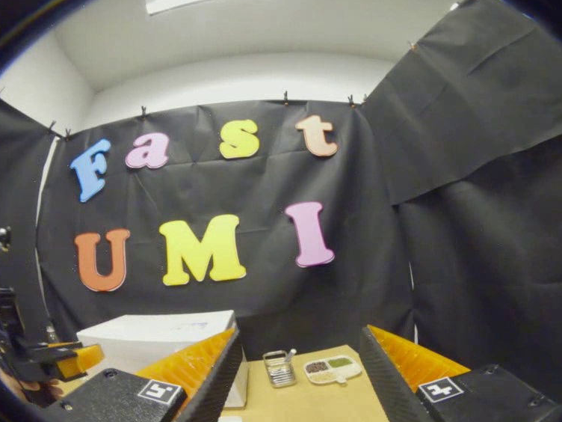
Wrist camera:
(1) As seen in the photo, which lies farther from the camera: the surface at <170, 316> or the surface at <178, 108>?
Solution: the surface at <178, 108>
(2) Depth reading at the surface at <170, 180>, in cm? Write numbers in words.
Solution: one hundred two centimetres
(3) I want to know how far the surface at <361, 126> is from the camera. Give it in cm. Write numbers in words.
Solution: one hundred sixteen centimetres
